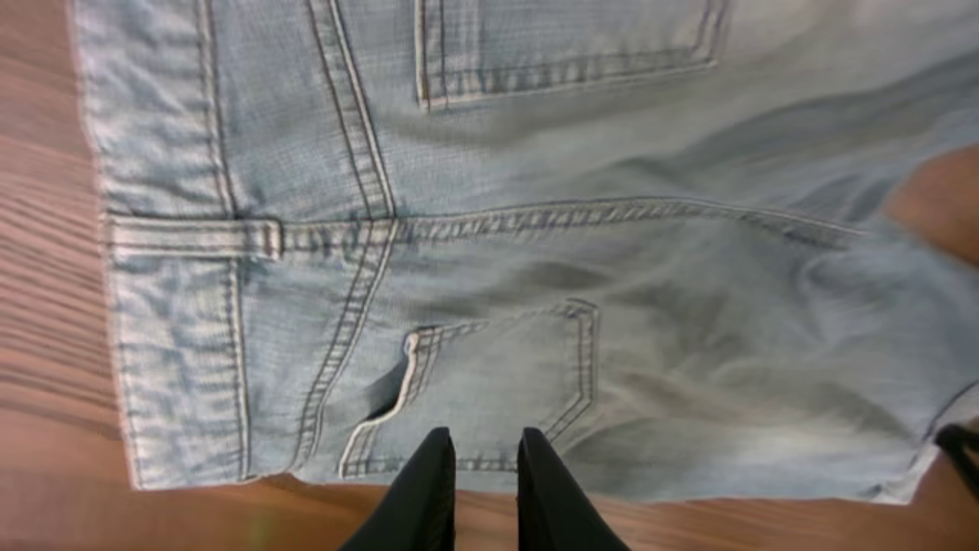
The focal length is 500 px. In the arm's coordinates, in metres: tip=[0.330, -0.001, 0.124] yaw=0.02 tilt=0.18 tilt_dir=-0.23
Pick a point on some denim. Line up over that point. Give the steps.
Denim: pixel (491, 219)
Where the gripper would land: (432, 191)
Offset right in the image ≈ 0.027 m
Offset up in the image ≈ -0.016 m
Image right, in the arm's axes = (cos(yaw), sin(yaw)) = (cos(0.02), sin(0.02)) = (1.000, 0.020)
Image up, in the arm's axes = (-sin(yaw), cos(yaw)) = (-0.020, 1.000)
Move = offset right × image right + offset up × image up = 0.027 × (1.000, 0.020) + (-0.016) × (-0.020, 1.000) = (0.027, -0.015) m
New position = tip + move = (0.330, -0.001) + (0.027, -0.015) = (0.357, -0.016) m
Distance to move = √(0.027² + (-0.015)²) = 0.031 m
Lined up before moving (within 0.02 m)? 0.031 ≥ 0.02, so no
